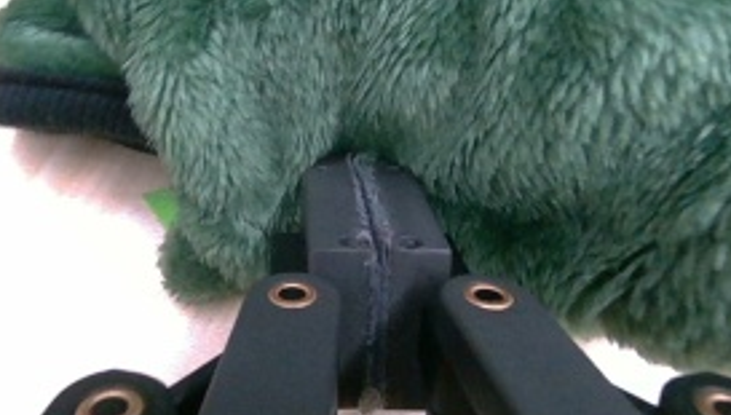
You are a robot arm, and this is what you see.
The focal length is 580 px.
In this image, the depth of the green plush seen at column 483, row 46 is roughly 10.3 cm.
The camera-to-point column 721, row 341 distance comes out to 8.2 cm.
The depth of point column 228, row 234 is 9.7 cm.
